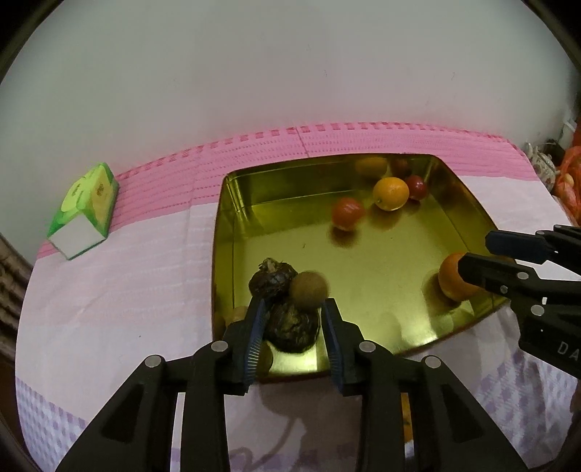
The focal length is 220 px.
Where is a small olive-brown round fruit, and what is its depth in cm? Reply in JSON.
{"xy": [309, 289], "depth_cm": 13.1}
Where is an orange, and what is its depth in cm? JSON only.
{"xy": [390, 192], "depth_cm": 19.7}
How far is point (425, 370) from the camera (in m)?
0.06
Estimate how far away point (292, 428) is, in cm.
11.3
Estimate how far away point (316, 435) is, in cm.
10.9
